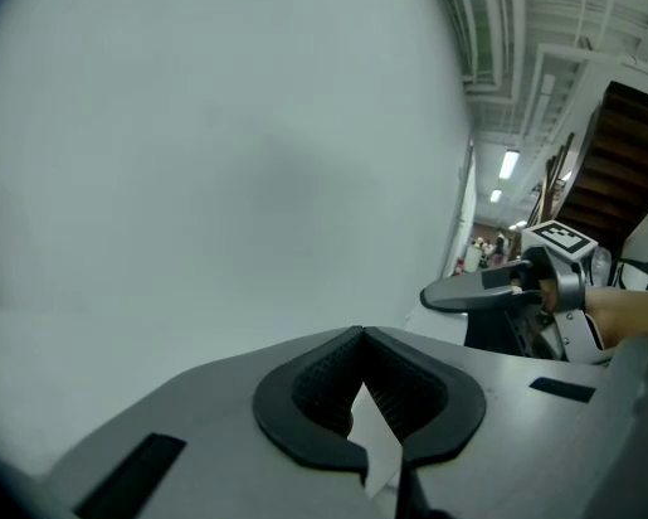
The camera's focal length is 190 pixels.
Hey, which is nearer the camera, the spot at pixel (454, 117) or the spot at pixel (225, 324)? spot at pixel (225, 324)
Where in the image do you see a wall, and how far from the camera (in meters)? (203, 165), 0.239 metres
